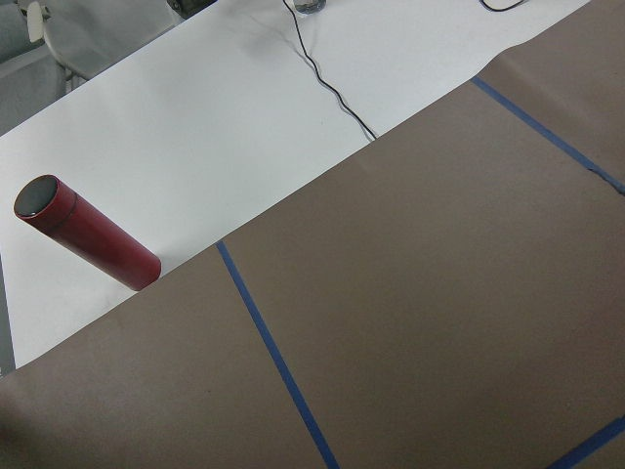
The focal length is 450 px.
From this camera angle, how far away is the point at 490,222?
500mm

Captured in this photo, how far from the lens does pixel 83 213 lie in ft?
1.946

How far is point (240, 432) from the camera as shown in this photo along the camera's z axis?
46.3 cm

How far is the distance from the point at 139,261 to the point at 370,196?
1.195 feet

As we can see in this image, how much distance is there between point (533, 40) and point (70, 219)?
0.650 meters

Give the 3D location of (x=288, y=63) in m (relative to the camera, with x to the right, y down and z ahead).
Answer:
(-0.047, -0.337, 0.883)

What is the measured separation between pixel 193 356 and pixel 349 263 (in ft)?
0.679

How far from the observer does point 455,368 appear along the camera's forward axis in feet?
1.432

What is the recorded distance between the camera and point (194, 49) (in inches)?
39.11

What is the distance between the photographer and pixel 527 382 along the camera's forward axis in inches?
16.30

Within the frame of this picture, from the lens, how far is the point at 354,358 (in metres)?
0.469

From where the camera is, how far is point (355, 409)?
443mm

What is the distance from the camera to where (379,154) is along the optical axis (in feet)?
1.920

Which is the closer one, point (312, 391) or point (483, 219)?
point (312, 391)

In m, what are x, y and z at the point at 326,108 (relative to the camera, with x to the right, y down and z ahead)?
(0.024, -0.225, 0.796)

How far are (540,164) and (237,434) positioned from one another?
0.442 m

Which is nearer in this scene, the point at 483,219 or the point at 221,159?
the point at 483,219

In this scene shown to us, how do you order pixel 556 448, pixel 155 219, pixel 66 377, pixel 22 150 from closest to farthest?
pixel 556 448
pixel 66 377
pixel 155 219
pixel 22 150

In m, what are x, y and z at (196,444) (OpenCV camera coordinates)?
(-0.120, 0.214, 0.469)

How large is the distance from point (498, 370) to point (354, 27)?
0.708 metres

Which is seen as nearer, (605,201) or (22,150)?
(605,201)

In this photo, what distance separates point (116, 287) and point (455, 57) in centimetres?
68.3

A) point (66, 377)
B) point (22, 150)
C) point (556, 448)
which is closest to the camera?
point (556, 448)
